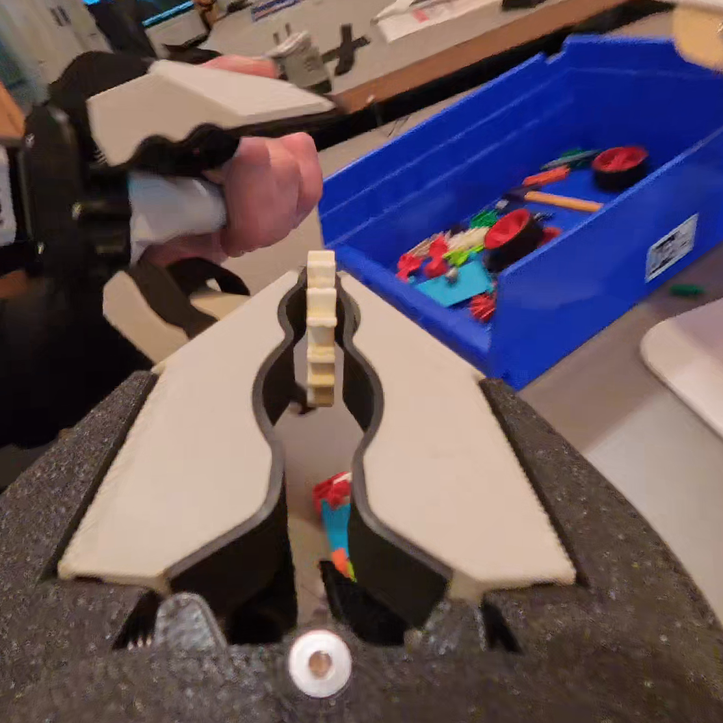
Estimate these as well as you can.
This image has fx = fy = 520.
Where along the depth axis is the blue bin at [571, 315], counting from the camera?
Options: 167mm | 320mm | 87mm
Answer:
320mm
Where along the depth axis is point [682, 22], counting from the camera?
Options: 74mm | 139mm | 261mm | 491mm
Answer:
261mm
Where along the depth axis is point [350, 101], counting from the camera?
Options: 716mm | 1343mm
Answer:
716mm
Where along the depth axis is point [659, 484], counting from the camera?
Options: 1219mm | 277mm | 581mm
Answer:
277mm
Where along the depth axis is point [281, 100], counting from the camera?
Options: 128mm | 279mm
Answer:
128mm
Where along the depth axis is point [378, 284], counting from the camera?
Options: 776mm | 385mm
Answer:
385mm
